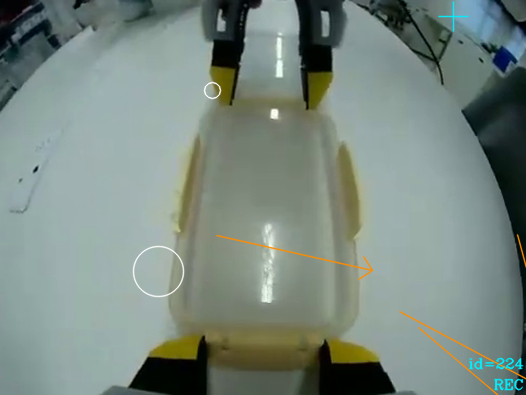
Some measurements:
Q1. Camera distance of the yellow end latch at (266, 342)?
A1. about 96mm

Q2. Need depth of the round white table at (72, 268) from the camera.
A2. about 130mm

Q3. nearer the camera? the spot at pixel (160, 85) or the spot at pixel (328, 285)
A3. the spot at pixel (328, 285)

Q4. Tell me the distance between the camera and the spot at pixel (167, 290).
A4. about 127mm

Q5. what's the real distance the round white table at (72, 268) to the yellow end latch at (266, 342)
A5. about 158mm

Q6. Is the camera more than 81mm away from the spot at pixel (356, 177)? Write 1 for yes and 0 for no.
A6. 1

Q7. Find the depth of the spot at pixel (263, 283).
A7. about 124mm

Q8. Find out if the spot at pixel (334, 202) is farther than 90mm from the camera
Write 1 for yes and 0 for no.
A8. 1

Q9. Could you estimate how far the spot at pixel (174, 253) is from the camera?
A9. about 139mm

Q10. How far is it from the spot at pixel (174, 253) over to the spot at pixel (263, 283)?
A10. about 61mm

